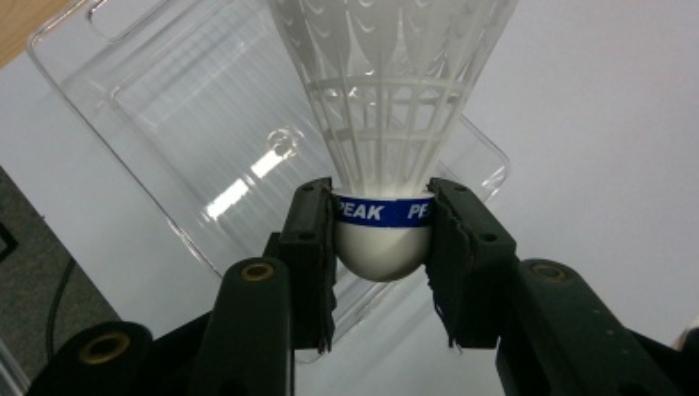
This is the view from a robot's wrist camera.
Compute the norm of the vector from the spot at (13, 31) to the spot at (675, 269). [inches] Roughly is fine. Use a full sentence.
In the real scene, the spot at (13, 31) and the spot at (675, 269) are separated by 21 inches, point to point.
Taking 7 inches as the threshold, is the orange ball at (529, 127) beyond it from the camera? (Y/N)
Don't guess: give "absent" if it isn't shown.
absent
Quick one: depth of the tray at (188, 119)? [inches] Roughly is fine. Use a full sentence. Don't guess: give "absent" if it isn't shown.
From where the picture was taken, the tray at (188, 119) is about 12 inches away.
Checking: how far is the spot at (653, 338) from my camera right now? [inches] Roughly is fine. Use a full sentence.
The camera depth at the spot at (653, 338) is 10 inches.
